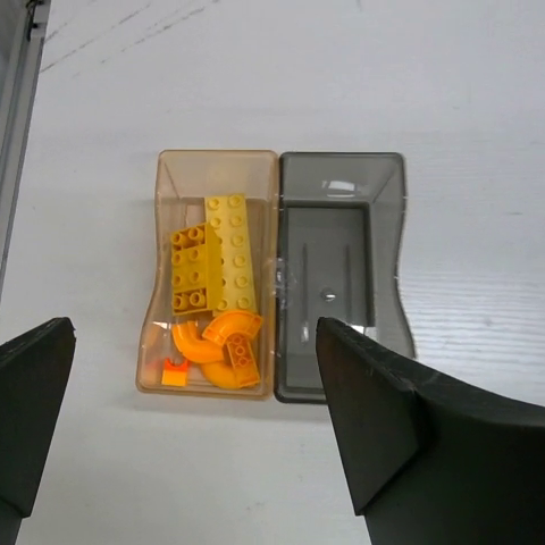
lateral gap from the jaws to the yellow face block @ x=226, y=216: right 2.0 centimetres
forward gap from fingertips along the approach axis to the yellow face block @ x=226, y=216: 16.9 centimetres
